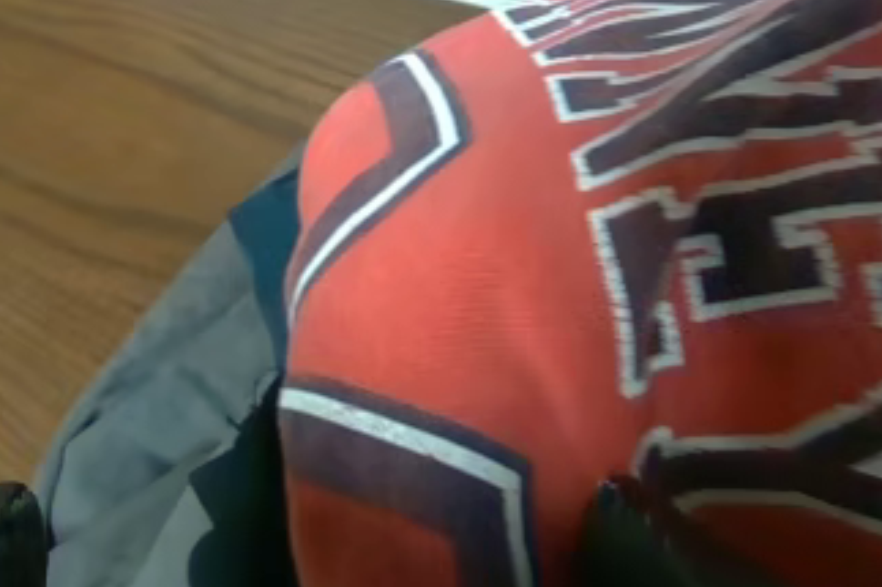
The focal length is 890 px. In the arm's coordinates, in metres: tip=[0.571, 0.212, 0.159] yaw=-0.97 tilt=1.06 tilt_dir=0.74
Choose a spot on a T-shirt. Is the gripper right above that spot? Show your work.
T-shirt: at (741, 244)
Where the gripper would land: (316, 538)
Offset right in the picture ≈ 0.052 m
Offset up in the picture ≈ 0.032 m
Picture right, in the arm's axes = (cos(yaw), sin(yaw)) = (cos(-0.97), sin(-0.97)) = (0.565, -0.825)
Picture up, in the arm's axes = (-sin(yaw), cos(yaw)) = (0.825, 0.565)
Move = offset right * picture right + offset up * picture up = 0.052 * (0.565, -0.825) + 0.032 * (0.825, 0.565) = (0.056, -0.025) m
Goal = tip + move = (0.571, 0.212) + (0.056, -0.025) = (0.627, 0.187) m
Length of the move = sqrt(0.056^2 + (-0.025)^2) = 0.061 m
Lined up (within 0.02 m)? 0.061 >= 0.02, so no
